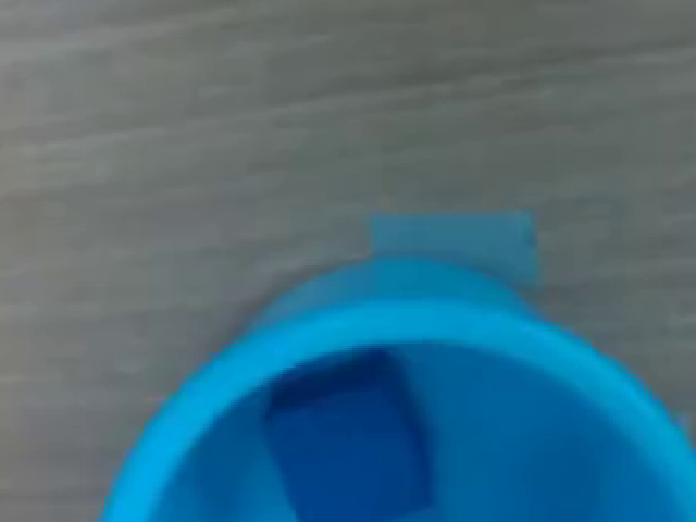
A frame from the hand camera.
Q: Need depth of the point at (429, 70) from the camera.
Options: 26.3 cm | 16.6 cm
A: 26.3 cm
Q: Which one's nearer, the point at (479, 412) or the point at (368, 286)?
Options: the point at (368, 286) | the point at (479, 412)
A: the point at (368, 286)
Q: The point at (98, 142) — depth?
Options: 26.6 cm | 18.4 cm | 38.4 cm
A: 26.6 cm
